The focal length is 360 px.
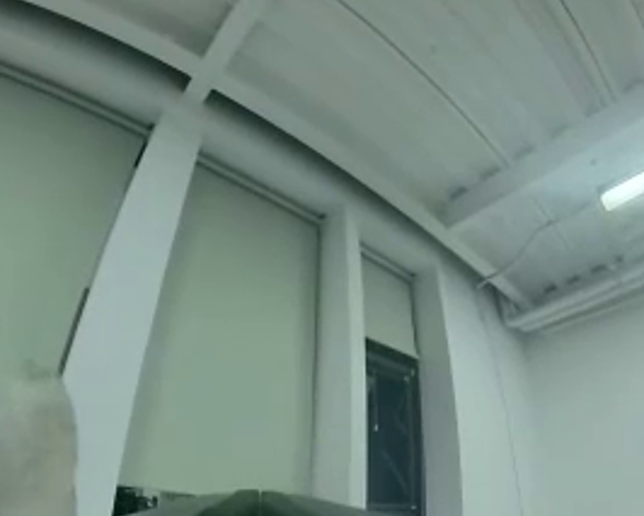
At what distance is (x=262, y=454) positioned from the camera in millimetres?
1204

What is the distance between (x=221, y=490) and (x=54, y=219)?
1.120 meters

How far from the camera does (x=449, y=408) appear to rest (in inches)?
75.68

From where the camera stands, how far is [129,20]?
1266mm

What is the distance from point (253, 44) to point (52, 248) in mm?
1240

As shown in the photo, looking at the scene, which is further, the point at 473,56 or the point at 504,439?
the point at 504,439

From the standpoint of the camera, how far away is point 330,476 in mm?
1249

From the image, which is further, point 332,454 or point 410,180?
point 410,180

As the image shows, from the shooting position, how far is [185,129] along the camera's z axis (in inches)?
58.74

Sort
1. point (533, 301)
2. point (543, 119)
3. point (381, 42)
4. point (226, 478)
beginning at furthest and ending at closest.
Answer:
point (533, 301)
point (543, 119)
point (381, 42)
point (226, 478)

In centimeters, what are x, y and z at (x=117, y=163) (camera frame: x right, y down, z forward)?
(-83.7, -41.8, 138.5)

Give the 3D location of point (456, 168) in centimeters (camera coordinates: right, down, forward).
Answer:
(80.9, -54.5, 220.0)

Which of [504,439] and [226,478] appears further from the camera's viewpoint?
[504,439]

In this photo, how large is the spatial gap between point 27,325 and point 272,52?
4.992 feet

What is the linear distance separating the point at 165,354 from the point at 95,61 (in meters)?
1.249

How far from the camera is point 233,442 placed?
1152mm

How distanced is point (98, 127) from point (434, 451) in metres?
2.336

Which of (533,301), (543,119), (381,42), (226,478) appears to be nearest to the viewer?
(226,478)

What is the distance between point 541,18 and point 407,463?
2.329m

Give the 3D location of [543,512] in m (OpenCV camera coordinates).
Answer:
(1.734, 1.811, 2.198)

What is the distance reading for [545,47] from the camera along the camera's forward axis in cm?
158.3

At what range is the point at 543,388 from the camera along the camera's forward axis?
2.797 m

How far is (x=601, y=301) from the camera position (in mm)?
2583
